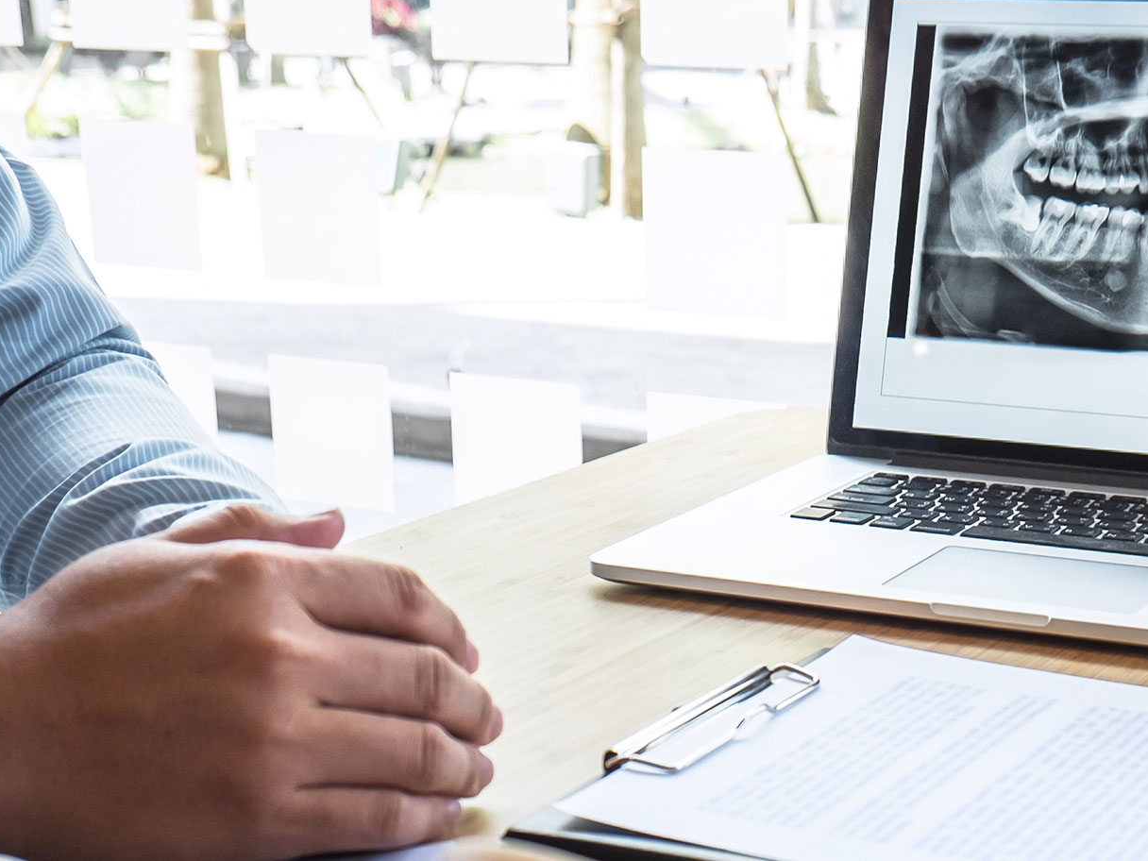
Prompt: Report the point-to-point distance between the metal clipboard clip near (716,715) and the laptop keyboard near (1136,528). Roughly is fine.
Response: roughly 26 centimetres

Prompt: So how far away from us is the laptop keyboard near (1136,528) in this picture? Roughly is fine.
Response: roughly 101 centimetres

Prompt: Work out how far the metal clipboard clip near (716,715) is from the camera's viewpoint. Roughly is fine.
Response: roughly 82 centimetres

